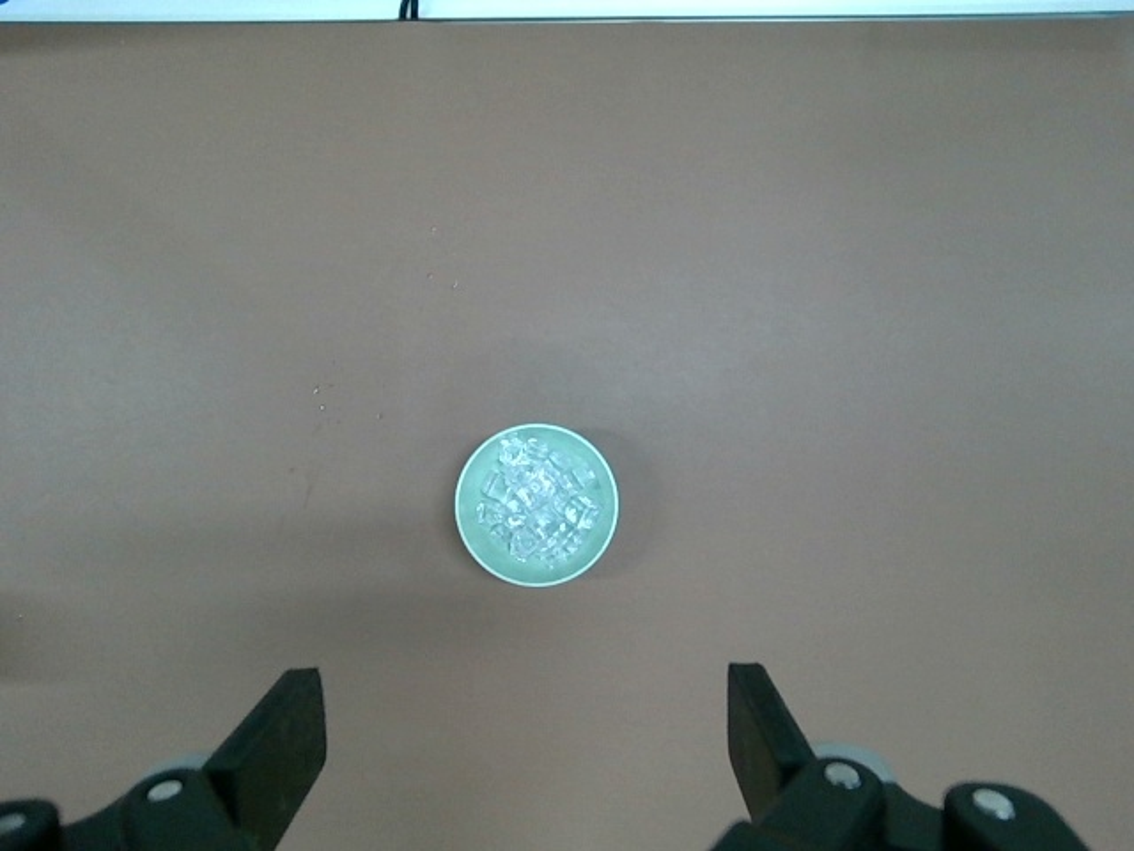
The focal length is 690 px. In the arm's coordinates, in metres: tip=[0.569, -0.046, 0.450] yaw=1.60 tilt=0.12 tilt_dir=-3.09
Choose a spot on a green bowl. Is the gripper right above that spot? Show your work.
Green bowl: at (489, 550)
Where the gripper would land: (555, 500)
Gap right in the picture: about -0.056 m
Gap up in the picture: about -0.041 m
Picture right, in the arm's axes = (cos(yaw), sin(yaw)) = (cos(1.60), sin(1.60)) = (-0.029, 1.000)
Picture up, in the arm's axes = (-sin(yaw), cos(yaw)) = (-1.000, -0.029)
Move = gap right * picture right + gap up * picture up = -0.056 * (-0.029, 1.000) + (-0.041) * (-1.000, -0.029) = (0.043, -0.055) m
Goal = tip + move = (0.569, -0.046) + (0.043, -0.055) = (0.612, -0.101) m
Length of the move = sqrt(0.043^2 + (-0.055)^2) = 0.070 m
Lined up (within 0.02 m)? 0.070 >= 0.02, so no
